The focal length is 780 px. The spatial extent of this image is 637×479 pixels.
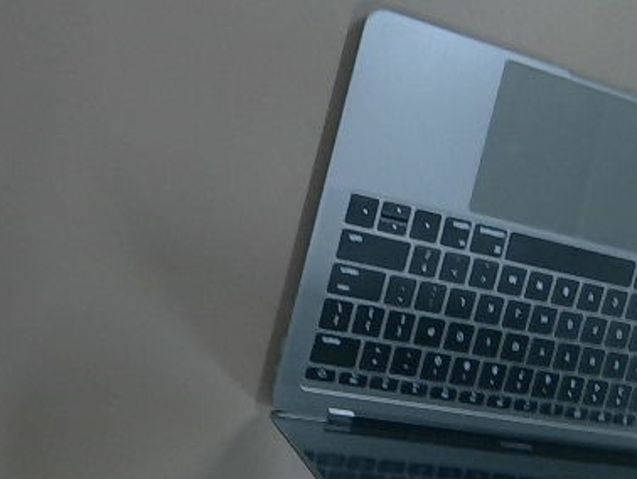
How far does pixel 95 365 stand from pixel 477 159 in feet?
0.738

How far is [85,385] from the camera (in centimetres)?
37.0

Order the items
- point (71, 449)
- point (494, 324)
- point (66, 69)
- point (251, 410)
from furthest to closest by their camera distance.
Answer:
point (494, 324)
point (251, 410)
point (71, 449)
point (66, 69)

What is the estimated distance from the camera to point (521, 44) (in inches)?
17.22

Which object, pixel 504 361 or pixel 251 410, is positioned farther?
pixel 504 361

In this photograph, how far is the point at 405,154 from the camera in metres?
0.409

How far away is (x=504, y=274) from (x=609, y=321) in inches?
3.27

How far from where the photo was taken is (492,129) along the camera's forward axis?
0.428 m

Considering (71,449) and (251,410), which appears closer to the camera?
(71,449)

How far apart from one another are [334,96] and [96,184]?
127 mm

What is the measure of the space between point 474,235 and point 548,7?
0.439ft

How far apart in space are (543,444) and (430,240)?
0.496 ft

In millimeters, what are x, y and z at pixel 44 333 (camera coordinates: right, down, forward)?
(-127, 44, 359)

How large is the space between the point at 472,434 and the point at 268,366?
0.131 m

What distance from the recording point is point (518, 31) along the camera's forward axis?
436 mm

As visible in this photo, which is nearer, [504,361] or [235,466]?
[235,466]

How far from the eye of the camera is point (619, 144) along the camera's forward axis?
462 millimetres

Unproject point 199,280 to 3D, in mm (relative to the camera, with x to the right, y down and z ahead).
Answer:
(-59, 20, 385)

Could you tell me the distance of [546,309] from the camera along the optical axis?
1.498 ft

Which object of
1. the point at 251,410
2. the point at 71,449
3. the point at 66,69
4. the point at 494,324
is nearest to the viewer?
the point at 66,69

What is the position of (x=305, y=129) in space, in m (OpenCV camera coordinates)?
(-0.006, -0.056, 0.394)

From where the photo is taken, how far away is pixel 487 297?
440 millimetres

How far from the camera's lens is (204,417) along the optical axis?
0.396 metres
